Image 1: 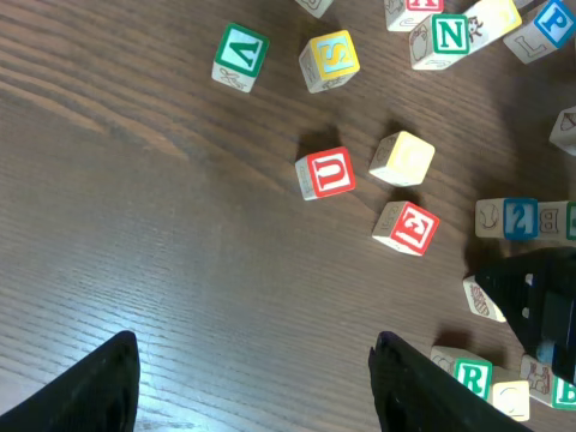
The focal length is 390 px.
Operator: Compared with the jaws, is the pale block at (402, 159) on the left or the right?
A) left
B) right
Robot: B
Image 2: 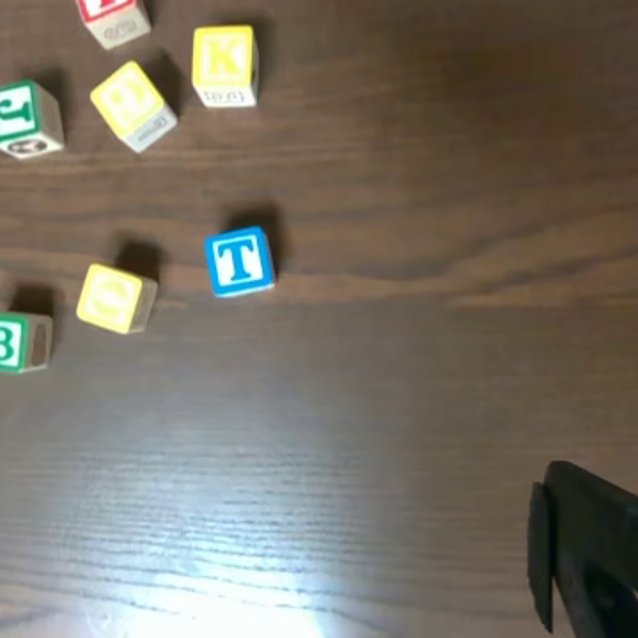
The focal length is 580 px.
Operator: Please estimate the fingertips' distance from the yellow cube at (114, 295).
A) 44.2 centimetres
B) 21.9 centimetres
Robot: B
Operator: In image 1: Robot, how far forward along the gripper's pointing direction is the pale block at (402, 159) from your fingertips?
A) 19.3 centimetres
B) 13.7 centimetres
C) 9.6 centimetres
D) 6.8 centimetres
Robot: A
